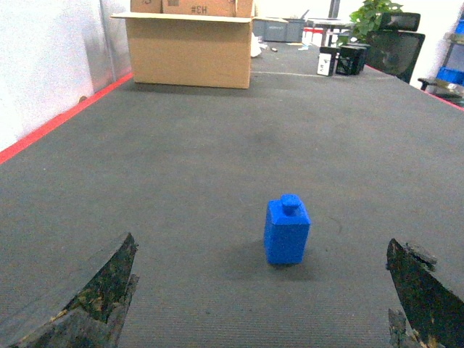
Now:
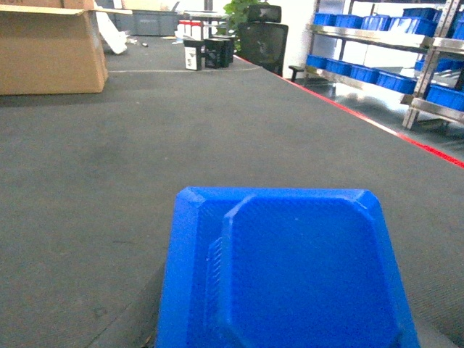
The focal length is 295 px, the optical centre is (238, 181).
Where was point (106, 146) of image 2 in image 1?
[263, 132]
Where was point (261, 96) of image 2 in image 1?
[398, 105]
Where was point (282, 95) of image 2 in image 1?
[421, 106]
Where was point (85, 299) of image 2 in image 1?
hidden
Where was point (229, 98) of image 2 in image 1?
[365, 104]
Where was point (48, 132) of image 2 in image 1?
[215, 116]
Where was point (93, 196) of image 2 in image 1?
[263, 168]
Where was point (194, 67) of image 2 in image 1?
[326, 73]
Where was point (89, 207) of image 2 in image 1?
[262, 176]
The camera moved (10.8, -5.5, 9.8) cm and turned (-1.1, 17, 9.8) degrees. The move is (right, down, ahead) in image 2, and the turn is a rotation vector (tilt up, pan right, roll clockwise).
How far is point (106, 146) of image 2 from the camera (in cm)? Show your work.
In image 1: (263, 132)
Lens distortion: small
Corrected for the turn = (263, 132) rotated by (1.1, -17, -9.8) degrees = (165, 129)
Disparity in x = 165 - 106 = 59 px
Pixels from centre = 165 - 238 = -73 px
Depth = (focal length * move right - pixels from centre * move ahead) / disparity = (295 * 10.8 - (-73) * 9.8) / 59 = (3186 - (-715.4)) / 59 = 3901.4 / 59 = 66.1 cm
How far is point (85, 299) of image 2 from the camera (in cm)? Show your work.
In image 1: hidden, so can't triangulate
Depth: about 31.8 cm
